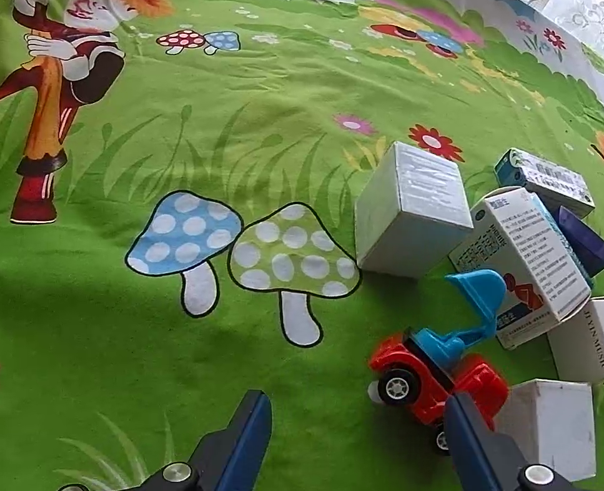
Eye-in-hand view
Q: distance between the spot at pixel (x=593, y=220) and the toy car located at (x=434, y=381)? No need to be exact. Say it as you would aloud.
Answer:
twenty-four centimetres
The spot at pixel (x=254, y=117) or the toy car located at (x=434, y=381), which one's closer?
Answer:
the toy car located at (x=434, y=381)
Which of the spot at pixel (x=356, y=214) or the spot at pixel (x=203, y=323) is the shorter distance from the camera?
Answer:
the spot at pixel (x=203, y=323)
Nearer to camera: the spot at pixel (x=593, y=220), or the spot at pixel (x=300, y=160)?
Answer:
the spot at pixel (x=300, y=160)
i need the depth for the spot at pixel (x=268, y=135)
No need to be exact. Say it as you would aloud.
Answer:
twenty-one centimetres
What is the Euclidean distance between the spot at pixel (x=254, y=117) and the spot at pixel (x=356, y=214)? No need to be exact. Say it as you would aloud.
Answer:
nine centimetres
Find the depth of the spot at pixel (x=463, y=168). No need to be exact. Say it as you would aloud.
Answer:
twenty-three centimetres
